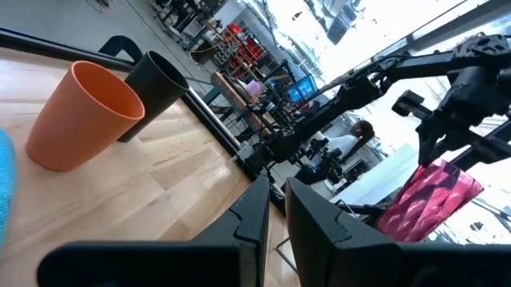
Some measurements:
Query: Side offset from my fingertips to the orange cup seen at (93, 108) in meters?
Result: 0.156 m left.
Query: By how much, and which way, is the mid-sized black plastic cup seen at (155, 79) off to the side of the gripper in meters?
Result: 0.148 m left.
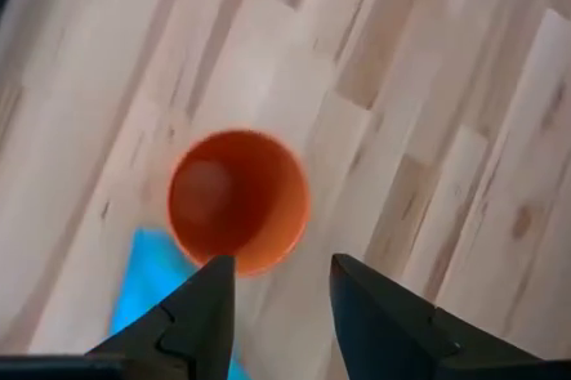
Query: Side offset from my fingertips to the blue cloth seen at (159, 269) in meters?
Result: 0.076 m left.
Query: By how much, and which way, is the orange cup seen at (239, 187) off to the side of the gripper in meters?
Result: 0.020 m left.
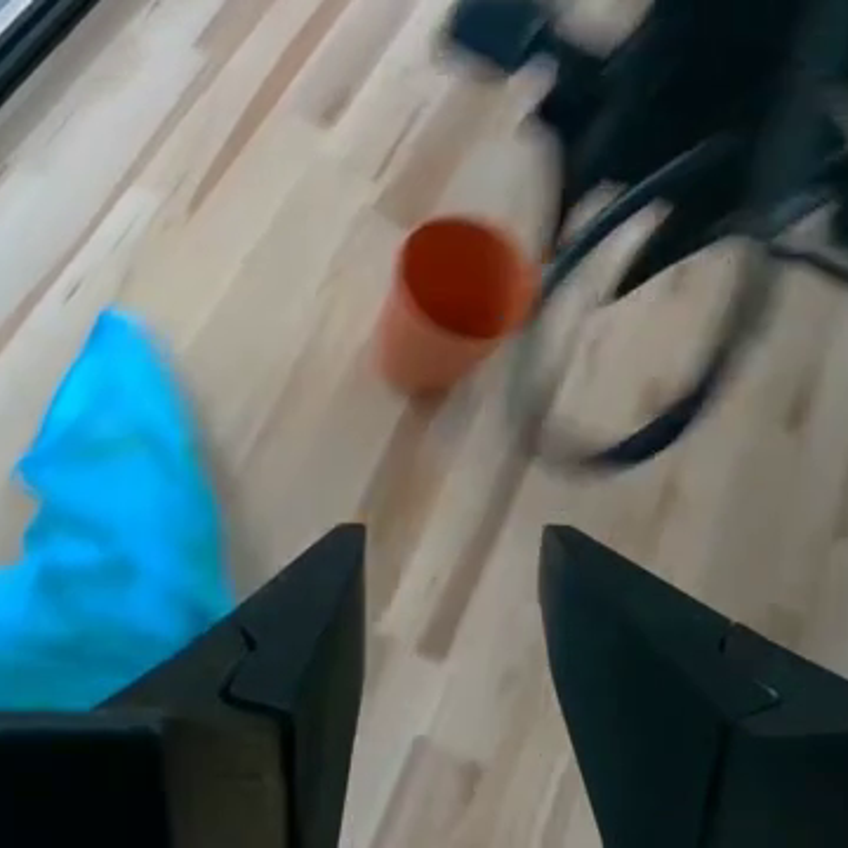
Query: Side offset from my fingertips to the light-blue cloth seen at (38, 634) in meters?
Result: 0.185 m left.
